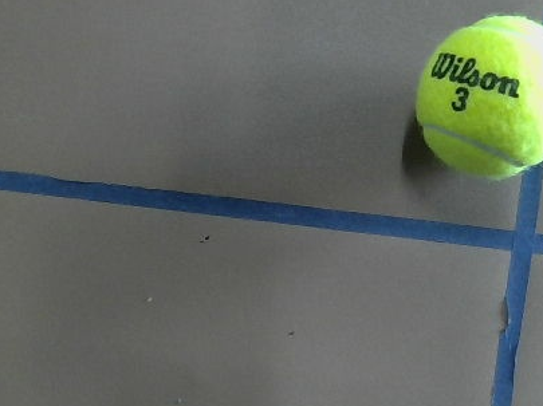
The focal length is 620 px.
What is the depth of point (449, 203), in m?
0.312
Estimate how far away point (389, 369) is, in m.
0.315
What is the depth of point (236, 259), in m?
0.316
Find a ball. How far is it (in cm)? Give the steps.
Position in the image: (499, 91)
Edges: (466, 27), (528, 167)
Apparent span = √((528 − 466)² + (167 − 27)²) = 153 px
Actual span ≈ 6.4 cm
Distance = focal length × actual span ÷ apparent span = 620 × 6.4 ÷ 153 = 25.9 cm
